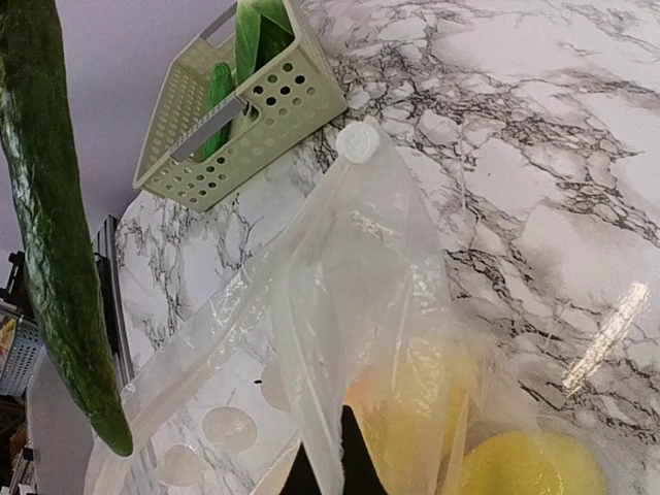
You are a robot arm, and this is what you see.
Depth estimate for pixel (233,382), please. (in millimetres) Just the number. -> 247
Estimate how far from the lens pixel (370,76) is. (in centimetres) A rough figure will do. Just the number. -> 30
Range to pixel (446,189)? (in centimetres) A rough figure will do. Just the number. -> 21
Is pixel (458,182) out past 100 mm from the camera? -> Yes.
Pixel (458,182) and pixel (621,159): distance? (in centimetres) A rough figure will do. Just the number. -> 10
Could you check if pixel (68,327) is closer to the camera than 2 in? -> No.
